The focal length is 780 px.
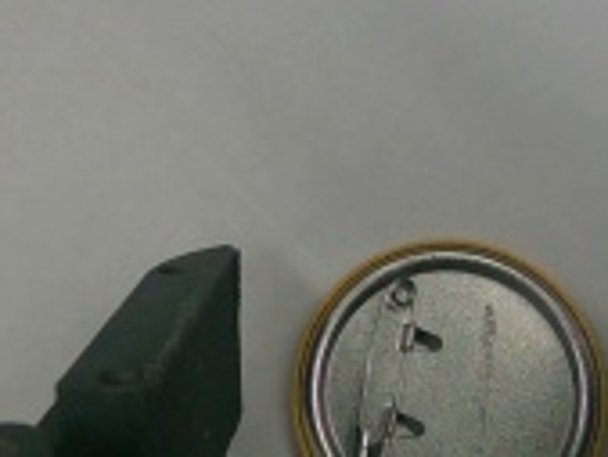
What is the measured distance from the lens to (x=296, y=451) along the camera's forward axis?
0.111 m

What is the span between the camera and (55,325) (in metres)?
0.120

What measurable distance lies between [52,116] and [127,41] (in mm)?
18

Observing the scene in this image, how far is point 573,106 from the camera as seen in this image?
124 mm

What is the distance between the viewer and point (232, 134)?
127 millimetres

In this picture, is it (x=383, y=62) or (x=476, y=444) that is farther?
(x=383, y=62)

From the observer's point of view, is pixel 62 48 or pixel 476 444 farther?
pixel 62 48

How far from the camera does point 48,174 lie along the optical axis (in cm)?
12.8

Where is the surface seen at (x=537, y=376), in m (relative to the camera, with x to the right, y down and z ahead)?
(0.034, 0.022, 0.111)

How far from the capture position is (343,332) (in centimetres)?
11.5

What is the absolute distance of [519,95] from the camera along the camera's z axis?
12.5 centimetres

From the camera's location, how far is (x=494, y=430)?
0.109 meters

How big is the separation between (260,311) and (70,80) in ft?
0.165

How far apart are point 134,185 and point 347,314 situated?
0.040 m

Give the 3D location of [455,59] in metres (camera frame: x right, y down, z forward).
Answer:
(0.025, -0.028, 0.128)

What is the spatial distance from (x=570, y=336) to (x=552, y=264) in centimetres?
1.1

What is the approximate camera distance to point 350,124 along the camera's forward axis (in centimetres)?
12.6

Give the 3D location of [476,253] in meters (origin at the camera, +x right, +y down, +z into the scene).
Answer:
(0.026, 0.004, 0.116)

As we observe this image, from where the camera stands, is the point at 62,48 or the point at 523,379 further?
the point at 62,48

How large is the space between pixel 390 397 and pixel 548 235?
3.5 cm
